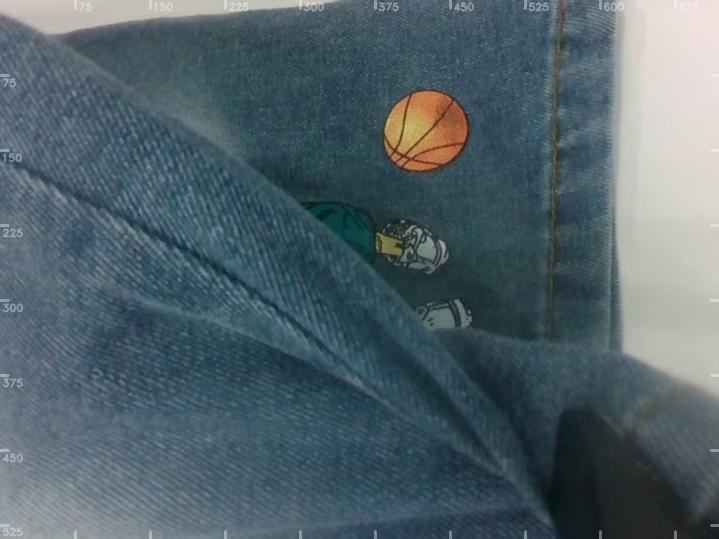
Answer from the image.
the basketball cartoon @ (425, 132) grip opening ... 3.1 centimeters
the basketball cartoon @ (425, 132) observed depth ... 25.3 centimeters
